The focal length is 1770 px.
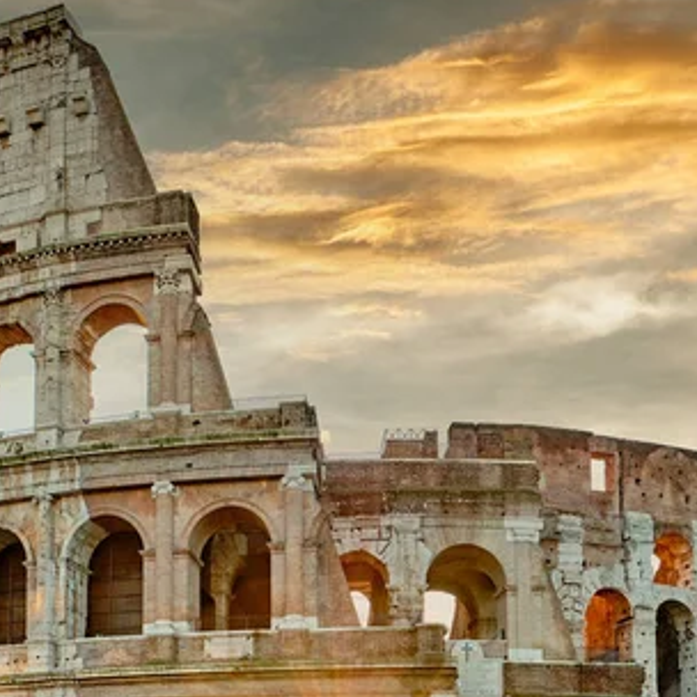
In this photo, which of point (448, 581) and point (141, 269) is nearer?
point (141, 269)

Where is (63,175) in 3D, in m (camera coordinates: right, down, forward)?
(-5.55, -3.37, 34.23)

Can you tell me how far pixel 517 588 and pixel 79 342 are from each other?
1001 cm

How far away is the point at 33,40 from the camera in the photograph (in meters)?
35.1

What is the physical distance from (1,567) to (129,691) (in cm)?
505

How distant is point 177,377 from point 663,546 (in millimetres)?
16358

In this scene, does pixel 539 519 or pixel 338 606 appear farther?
pixel 539 519

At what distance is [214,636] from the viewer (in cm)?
3094

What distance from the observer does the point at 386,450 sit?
130ft

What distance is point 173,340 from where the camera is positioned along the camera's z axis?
3249 cm

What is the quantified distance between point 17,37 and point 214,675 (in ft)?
44.1

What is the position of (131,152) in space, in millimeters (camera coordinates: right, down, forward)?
(-4261, -3855, 34652)

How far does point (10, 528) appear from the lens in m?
32.9

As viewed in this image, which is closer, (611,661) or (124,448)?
(124,448)

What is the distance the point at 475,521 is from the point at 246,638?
7152 mm

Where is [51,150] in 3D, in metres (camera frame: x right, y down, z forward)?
(-5.81, -3.88, 34.43)

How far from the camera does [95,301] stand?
33.5 m

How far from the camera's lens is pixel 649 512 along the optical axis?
42870 mm

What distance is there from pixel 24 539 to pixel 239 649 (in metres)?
4.84

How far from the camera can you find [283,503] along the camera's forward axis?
30937 millimetres

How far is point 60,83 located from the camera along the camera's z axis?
34626 millimetres
